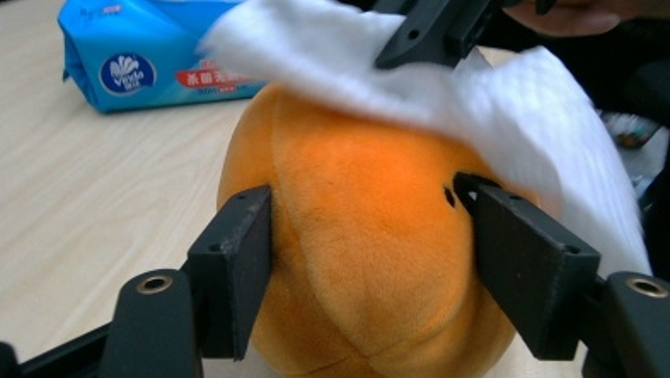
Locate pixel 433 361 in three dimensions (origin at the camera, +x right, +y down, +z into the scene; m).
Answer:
(0.022, 0.038, 0.081)

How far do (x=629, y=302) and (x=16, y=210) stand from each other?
0.269 m

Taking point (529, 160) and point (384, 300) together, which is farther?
point (529, 160)

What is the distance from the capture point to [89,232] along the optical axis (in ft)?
0.649

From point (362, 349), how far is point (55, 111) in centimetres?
30.8

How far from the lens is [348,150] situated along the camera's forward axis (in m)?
0.095

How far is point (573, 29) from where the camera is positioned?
157 mm

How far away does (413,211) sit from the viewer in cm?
8.1

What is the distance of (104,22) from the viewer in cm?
24.5

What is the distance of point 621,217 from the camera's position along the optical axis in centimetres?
9.9

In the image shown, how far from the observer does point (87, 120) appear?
0.271 metres

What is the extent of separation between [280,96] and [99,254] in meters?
0.149

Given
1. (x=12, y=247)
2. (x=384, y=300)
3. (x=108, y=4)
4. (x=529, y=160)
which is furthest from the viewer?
(x=108, y=4)

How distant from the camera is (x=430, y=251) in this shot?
0.080 m

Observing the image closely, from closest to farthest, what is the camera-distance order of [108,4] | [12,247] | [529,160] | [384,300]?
[384,300] → [529,160] → [12,247] → [108,4]

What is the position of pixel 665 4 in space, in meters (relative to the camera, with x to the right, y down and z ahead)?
(0.161, -0.090, 0.176)

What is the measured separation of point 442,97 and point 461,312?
5.6cm

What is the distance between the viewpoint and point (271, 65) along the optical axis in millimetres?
91

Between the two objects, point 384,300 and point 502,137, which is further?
point 502,137

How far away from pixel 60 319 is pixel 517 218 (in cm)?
18.7

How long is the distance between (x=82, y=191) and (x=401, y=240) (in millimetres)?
216

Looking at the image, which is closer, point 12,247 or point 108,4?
point 12,247

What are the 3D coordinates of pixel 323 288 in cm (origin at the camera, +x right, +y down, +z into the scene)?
(-0.2, 2.1, 7.8)
